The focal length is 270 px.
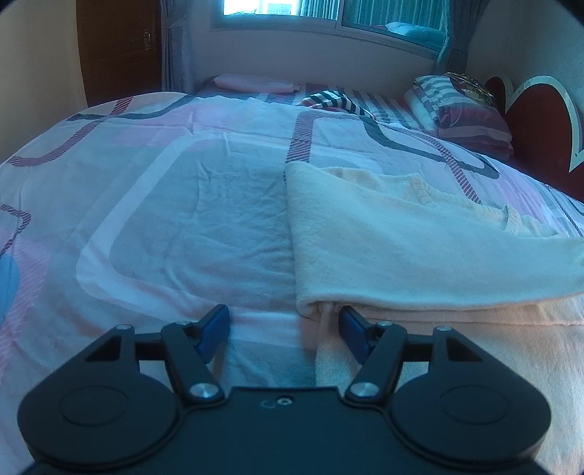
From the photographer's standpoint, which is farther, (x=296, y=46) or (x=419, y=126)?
(x=296, y=46)

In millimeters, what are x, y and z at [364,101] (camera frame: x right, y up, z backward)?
(472, 881, -1420)

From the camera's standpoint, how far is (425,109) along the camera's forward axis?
1.259 meters

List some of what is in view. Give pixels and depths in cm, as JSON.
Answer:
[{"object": "small cream knitted sweater", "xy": [402, 252], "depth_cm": 19.9}, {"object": "bedspread", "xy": [183, 227], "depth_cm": 20.3}]

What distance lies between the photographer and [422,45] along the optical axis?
1.357 metres

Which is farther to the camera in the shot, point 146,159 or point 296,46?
point 296,46

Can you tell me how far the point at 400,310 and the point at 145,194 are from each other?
0.762 ft

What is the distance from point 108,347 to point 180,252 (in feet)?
0.367

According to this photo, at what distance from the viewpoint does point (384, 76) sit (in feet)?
5.038

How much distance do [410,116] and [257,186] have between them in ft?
4.958

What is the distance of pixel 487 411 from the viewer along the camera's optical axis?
0.042 m

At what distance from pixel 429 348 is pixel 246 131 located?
1.094 feet

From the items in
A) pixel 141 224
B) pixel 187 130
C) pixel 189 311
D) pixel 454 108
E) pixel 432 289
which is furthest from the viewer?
pixel 454 108

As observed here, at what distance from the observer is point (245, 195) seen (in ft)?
0.784

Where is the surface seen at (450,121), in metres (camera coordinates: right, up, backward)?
(0.842, 0.643, -1.092)

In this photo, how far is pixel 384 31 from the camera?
1409 millimetres

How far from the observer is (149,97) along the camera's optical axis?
0.408 meters

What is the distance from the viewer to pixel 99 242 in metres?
0.179
